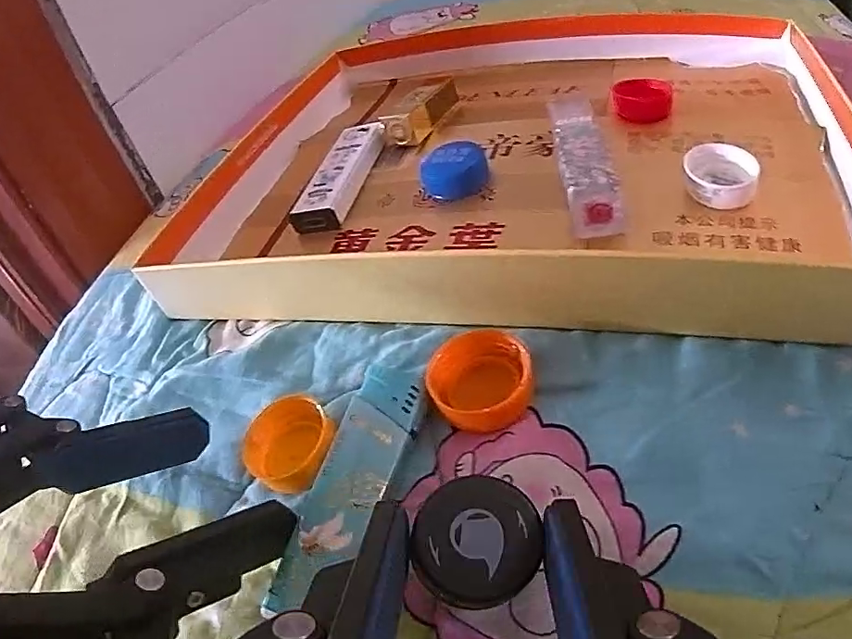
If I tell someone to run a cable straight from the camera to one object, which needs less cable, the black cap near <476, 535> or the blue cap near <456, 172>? the black cap
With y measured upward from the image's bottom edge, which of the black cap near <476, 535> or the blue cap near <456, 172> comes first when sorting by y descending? the blue cap
